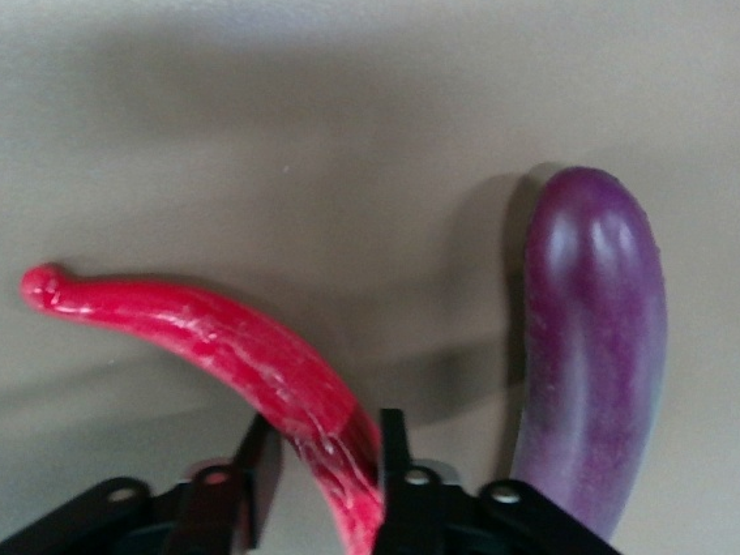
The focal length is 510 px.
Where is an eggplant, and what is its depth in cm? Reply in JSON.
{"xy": [597, 316], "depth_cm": 14.1}
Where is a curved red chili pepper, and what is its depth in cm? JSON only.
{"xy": [231, 340], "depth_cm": 13.3}
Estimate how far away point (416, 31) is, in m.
0.130
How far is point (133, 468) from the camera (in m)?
0.162
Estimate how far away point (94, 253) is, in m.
0.134
